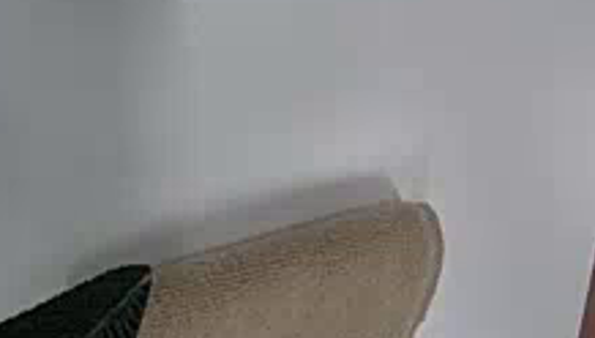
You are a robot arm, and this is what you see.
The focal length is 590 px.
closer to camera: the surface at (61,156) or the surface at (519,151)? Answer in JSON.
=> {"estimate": "surface at (61,156)"}
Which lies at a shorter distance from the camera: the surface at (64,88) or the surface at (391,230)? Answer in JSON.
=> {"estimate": "surface at (64,88)"}
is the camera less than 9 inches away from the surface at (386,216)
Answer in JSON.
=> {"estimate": false}
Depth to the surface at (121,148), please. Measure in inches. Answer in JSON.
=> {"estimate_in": 9.5}
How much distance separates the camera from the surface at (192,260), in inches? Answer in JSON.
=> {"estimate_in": 10.8}
